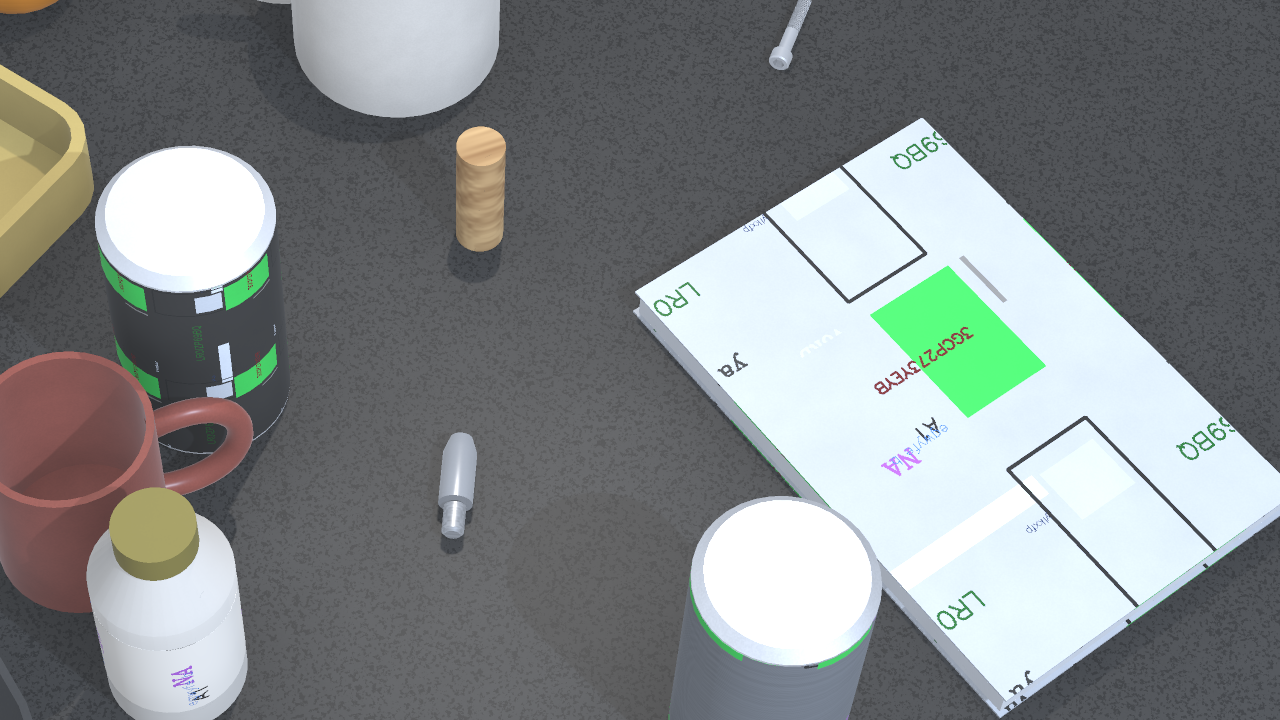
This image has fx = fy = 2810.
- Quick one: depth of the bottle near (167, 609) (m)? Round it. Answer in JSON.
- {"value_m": 0.98}
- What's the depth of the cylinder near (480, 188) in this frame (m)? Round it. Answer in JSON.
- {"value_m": 1.14}
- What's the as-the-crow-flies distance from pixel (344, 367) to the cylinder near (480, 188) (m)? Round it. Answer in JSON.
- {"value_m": 0.09}
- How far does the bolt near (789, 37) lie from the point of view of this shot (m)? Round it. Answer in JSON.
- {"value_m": 1.24}
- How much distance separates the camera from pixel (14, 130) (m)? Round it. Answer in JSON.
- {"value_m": 1.19}
